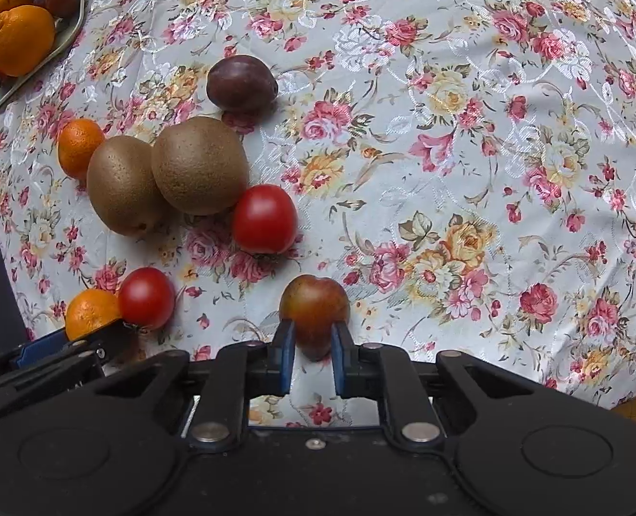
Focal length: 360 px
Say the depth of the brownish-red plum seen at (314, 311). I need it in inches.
roughly 7 inches
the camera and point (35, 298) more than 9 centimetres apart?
yes
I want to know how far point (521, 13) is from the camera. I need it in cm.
roughly 18 centimetres
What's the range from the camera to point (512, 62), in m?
roughly 0.18 metres
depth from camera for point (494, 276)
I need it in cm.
roughly 18 centimetres
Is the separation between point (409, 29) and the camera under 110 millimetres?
no
